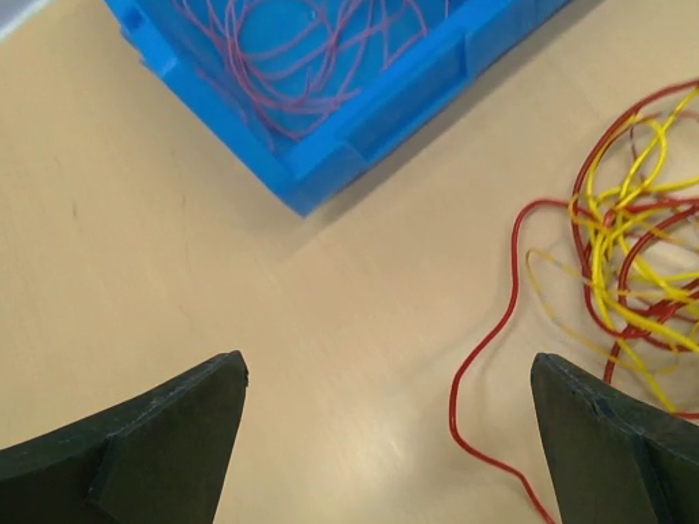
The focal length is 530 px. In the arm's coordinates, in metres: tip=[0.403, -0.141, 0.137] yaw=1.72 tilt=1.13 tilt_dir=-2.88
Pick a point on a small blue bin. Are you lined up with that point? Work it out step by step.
Small blue bin: at (496, 6)
Spot straight below the gripper: (457, 390)
Offset right in the image ≈ 0.033 m
Offset up in the image ≈ 0.163 m
Image right, in the arm's axes = (cos(yaw), sin(yaw)) = (cos(1.72), sin(1.72)) = (-0.149, 0.989)
Image up, in the arm's axes = (-sin(yaw), cos(yaw)) = (-0.989, -0.149)
Move = offset right · image right + offset up · image up = 0.033 · (-0.149, 0.989) + 0.163 · (-0.989, -0.149) = (-0.166, 0.008) m
Goal = tip + move = (0.403, -0.141) + (-0.166, 0.008) = (0.237, -0.133) m
Distance to move = √((-0.166)² + 0.008²) = 0.166 m
Lined up (within 0.02 m)? 0.166 ≥ 0.02, so no
